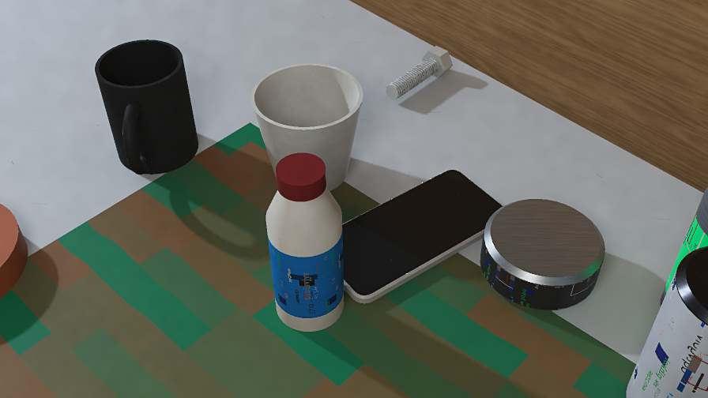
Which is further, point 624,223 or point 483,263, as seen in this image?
point 624,223

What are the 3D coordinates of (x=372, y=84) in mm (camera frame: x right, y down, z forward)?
(18, -111, 751)

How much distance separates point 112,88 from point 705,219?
43.1 centimetres

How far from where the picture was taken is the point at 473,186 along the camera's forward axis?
631mm

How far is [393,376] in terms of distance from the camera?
1.677ft

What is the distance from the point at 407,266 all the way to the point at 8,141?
0.379 m

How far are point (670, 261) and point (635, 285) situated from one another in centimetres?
3.9

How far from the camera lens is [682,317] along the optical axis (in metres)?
0.409

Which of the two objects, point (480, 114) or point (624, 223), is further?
point (480, 114)

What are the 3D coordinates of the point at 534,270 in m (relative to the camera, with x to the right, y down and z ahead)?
(0.123, 0.049, 0.531)

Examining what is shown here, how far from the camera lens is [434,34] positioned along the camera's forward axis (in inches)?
41.70

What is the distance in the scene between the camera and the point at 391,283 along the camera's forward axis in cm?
55.8

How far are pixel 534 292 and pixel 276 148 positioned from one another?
0.724 ft

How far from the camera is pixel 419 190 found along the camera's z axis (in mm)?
628

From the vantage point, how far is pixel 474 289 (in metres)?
0.564

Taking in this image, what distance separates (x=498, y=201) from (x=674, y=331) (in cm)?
23.0

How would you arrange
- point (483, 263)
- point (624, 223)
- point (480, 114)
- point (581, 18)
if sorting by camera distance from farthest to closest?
point (581, 18) > point (480, 114) > point (624, 223) > point (483, 263)

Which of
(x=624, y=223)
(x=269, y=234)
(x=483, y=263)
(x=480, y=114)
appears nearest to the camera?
(x=269, y=234)

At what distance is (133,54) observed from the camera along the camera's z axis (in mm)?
649

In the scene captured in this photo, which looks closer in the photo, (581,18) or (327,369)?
(327,369)

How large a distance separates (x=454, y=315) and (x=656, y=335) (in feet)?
0.479

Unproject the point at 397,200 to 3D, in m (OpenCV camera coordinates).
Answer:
(0.034, 0.001, 0.621)

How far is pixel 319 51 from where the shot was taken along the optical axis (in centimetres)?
79.3
